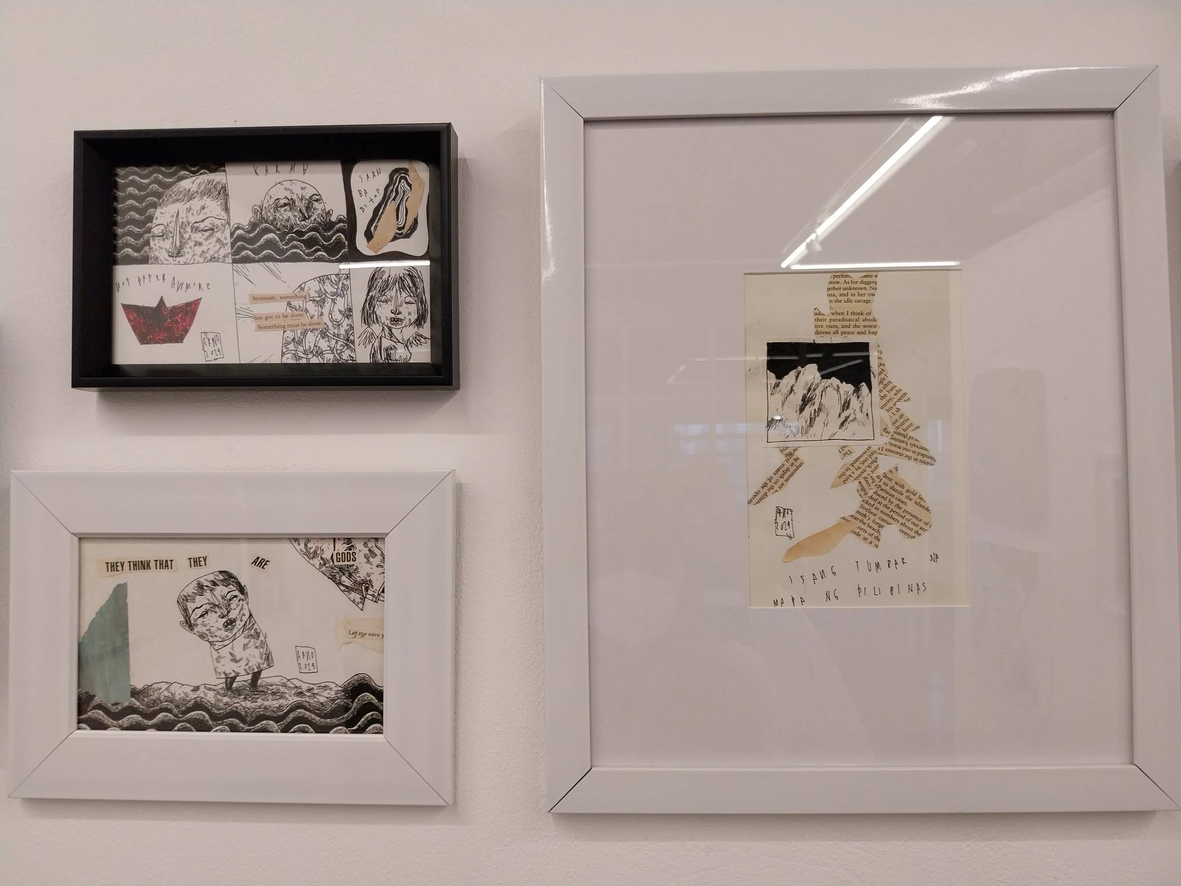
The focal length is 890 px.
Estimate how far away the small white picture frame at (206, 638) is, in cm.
42.0
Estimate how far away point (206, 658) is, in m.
0.412
